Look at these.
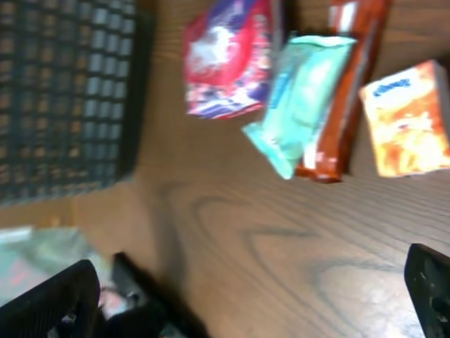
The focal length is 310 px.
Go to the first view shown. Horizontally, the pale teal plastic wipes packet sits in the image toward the right.
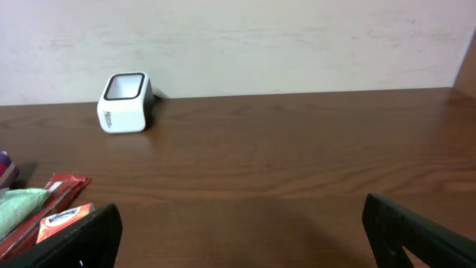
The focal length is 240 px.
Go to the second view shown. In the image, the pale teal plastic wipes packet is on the left.
